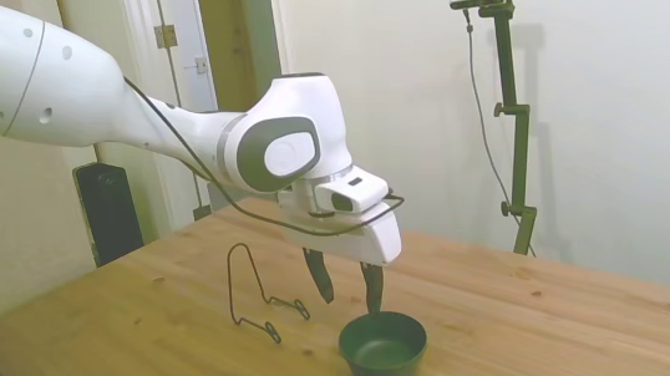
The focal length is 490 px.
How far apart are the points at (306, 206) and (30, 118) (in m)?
0.34
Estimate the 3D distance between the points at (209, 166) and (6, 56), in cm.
26.2
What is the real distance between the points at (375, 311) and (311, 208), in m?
0.18
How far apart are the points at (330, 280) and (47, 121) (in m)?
0.47
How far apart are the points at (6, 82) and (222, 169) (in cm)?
24.6
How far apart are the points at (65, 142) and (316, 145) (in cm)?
26.9
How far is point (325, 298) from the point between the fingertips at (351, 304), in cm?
4.3
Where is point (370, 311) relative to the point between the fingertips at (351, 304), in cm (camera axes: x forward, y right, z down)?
-3.9, 2.3, -0.3
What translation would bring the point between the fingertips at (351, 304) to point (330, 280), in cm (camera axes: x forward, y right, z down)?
2.5, -3.0, -2.7
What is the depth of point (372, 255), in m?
0.63
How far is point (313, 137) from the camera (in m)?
0.58
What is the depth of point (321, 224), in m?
0.68
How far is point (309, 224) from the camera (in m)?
0.69
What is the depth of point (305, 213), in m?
0.69
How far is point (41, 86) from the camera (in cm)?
40.1
